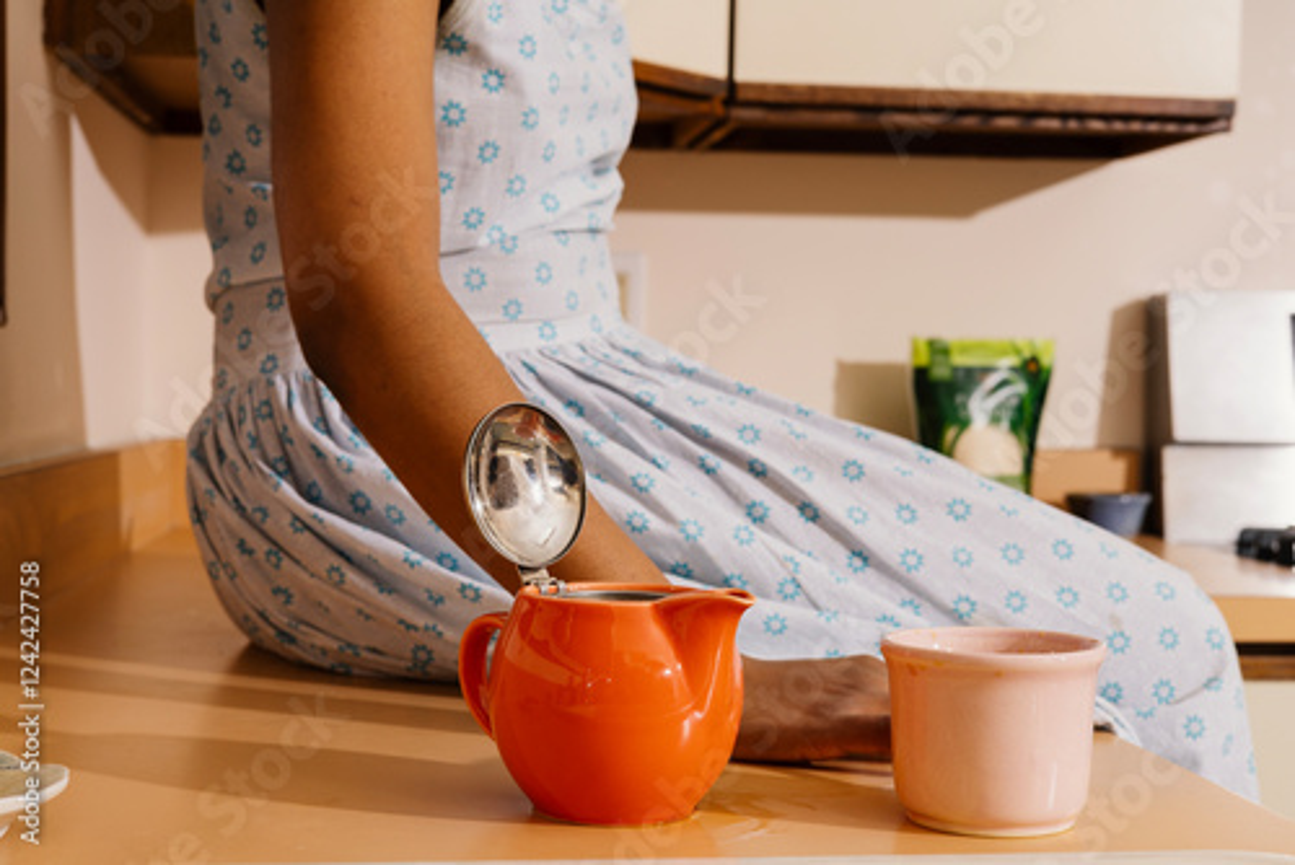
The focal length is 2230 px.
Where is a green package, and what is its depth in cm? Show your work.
Position in the image: (982, 402)
Endpoints: (946, 340), (1029, 490)
Apparent span = √((1029 − 946)² + (490 − 340)²) = 171 px
Physical span ≈ 18.3 cm
Distance = focal length × physical span / apparent span = 2230 × 18.3 / 171 = 238.6 cm
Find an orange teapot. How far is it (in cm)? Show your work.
Position in the image: (594, 648)
Endpoints: (485, 420), (672, 819)
Apparent span = √((672 − 485)² + (819 − 420)²) = 441 px
Physical span ≈ 18.9 cm
Distance = focal length × physical span / apparent span = 2230 × 18.9 / 441 = 95.6 cm
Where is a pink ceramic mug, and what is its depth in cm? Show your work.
Position in the image: (993, 726)
Endpoints: (925, 630), (1060, 830)
Apparent span = √((1060 − 925)² + (830 − 630)²) = 241 px
Physical span ≈ 10.3 cm
Distance = focal length × physical span / apparent span = 2230 × 10.3 / 241 = 95.3 cm
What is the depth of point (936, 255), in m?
2.475
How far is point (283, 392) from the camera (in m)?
1.347
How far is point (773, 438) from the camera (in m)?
1.361
